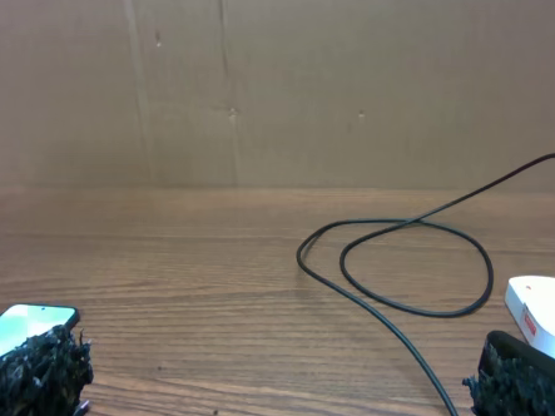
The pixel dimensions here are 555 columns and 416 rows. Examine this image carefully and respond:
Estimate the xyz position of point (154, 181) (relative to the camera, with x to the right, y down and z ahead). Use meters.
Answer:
(-0.201, -0.044, 0.669)

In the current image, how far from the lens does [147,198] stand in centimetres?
62.9

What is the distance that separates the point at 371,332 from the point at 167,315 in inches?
7.42

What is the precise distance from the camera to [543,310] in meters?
0.322

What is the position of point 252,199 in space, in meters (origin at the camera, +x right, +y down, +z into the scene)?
(-0.037, -0.012, 0.604)

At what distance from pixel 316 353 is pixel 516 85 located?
0.442 meters

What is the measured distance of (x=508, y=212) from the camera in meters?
0.519

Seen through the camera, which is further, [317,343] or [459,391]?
[317,343]

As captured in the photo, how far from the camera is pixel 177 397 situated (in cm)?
30.5

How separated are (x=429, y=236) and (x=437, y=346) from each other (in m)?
0.177

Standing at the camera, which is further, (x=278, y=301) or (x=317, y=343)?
(x=278, y=301)

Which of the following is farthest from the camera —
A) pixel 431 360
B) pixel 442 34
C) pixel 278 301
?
pixel 442 34

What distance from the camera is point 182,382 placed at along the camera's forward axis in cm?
31.6

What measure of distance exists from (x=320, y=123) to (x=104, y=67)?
33.0 centimetres

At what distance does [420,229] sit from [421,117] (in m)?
0.169

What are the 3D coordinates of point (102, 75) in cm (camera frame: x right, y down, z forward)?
(-26.2, -19.8, 60.7)

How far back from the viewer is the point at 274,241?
49.3cm

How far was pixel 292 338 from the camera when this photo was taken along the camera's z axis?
1.146ft

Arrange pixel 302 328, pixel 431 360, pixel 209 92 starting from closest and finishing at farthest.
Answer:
1. pixel 431 360
2. pixel 302 328
3. pixel 209 92

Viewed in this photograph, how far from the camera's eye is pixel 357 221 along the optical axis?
1.717ft

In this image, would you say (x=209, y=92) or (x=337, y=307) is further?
(x=209, y=92)

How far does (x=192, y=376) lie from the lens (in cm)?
32.1

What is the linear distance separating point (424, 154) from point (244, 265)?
31.2 cm
